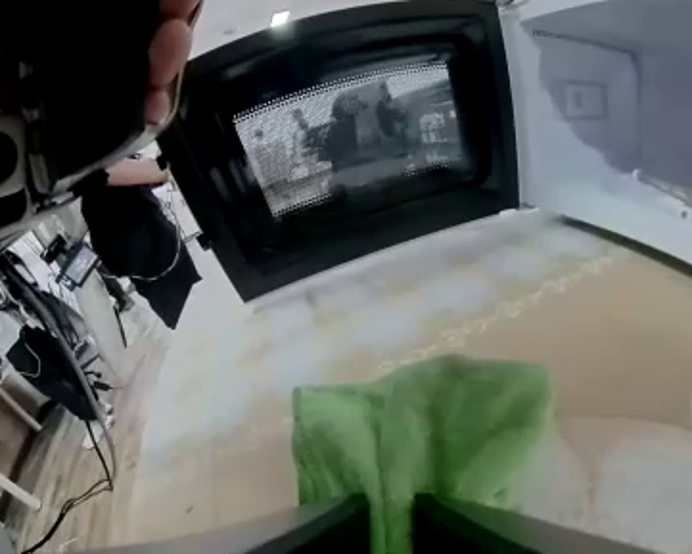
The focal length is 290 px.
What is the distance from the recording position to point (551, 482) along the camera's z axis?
3.24 inches

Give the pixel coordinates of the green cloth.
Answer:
(434,426)

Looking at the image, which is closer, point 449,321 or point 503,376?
point 503,376

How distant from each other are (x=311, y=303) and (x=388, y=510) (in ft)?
0.743

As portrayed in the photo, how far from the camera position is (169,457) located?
0.173m

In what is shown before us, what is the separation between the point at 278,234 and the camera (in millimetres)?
308

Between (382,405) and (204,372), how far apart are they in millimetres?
207

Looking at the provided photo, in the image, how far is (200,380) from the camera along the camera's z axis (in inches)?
9.63

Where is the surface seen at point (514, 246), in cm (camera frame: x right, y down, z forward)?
(17.1, -3.9, 27.3)

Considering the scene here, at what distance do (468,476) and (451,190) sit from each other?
0.968ft

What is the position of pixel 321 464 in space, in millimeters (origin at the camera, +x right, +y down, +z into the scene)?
(-13, 78, 105)

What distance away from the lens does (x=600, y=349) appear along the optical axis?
0.434 feet

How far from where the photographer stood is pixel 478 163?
0.310 metres

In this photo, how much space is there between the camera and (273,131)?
0.276m

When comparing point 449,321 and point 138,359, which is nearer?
point 449,321

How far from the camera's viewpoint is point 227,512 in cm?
12.2

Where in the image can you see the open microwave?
(691, 117)

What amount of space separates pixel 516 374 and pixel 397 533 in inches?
3.50

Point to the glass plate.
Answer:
[683,493]

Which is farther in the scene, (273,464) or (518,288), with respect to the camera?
(518,288)
